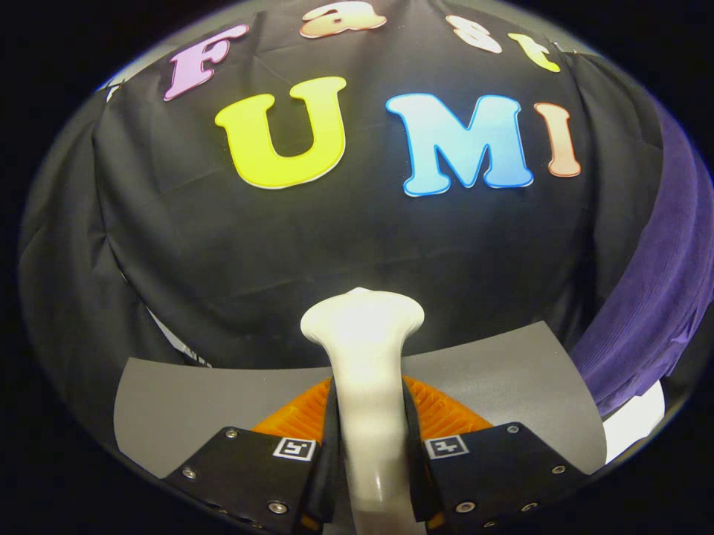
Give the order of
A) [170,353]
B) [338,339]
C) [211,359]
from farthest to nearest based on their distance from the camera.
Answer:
[211,359]
[170,353]
[338,339]

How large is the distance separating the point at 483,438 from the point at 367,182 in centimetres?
57.7

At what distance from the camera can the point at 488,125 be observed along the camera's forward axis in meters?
0.441

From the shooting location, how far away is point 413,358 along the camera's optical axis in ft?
0.616

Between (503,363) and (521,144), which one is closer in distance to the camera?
(503,363)

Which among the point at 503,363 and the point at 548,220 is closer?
the point at 503,363

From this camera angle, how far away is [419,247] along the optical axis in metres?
0.639

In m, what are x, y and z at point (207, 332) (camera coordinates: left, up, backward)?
(0.469, -0.226, -0.635)

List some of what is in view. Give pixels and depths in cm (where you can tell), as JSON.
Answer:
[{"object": "grey table", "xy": [518, 371], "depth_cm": 14.7}, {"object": "black cloth wall", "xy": [332, 237], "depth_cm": 61.1}, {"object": "purple garment", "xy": [660, 297]}, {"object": "garment steamer", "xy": [366, 357], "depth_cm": 12.9}]

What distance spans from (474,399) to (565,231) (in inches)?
32.81

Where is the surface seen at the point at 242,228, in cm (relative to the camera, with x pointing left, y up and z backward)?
(28.1, 11.2, -54.9)

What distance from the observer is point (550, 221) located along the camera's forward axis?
0.584 meters

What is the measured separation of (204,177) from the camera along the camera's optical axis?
46.1cm

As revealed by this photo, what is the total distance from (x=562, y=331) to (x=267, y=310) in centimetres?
115.6

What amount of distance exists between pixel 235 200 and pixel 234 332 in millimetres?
448

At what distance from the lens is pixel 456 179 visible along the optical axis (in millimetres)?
532

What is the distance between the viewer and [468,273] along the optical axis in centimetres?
68.0

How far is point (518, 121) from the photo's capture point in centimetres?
41.9
